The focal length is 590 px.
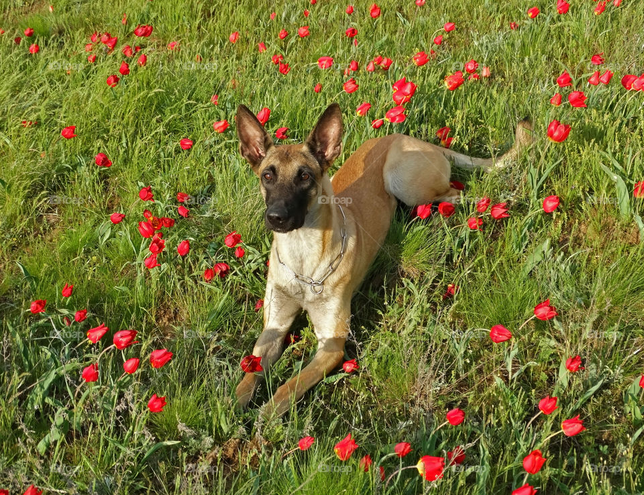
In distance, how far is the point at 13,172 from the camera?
14.8 feet

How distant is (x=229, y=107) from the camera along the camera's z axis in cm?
513

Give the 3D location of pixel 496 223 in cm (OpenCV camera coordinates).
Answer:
(123, -17, 419)

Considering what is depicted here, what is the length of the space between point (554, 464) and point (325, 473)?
1259mm

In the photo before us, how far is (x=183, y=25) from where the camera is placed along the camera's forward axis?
6461mm

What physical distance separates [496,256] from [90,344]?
2.55m

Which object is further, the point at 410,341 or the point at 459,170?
the point at 459,170

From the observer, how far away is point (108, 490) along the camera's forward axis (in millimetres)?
2545

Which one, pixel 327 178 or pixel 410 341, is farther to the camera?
pixel 327 178

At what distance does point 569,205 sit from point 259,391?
2459mm

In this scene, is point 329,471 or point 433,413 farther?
point 433,413

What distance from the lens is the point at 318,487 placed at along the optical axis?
2395 mm

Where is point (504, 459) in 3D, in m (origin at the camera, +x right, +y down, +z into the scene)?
(0.82, 0.95, 2.65)

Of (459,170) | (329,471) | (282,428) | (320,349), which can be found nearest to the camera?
(329,471)

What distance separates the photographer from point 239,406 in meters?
3.26

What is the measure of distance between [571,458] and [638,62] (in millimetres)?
3838

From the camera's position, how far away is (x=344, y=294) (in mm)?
3822

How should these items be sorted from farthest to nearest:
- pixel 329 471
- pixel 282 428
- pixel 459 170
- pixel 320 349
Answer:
pixel 459 170
pixel 320 349
pixel 282 428
pixel 329 471

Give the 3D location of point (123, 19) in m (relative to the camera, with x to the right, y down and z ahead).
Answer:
(-2.04, -2.34, 6.06)

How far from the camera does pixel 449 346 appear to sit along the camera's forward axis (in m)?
3.32

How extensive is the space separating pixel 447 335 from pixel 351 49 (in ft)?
11.9

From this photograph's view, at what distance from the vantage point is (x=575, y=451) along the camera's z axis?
2.80m

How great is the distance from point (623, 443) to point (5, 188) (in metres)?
4.36
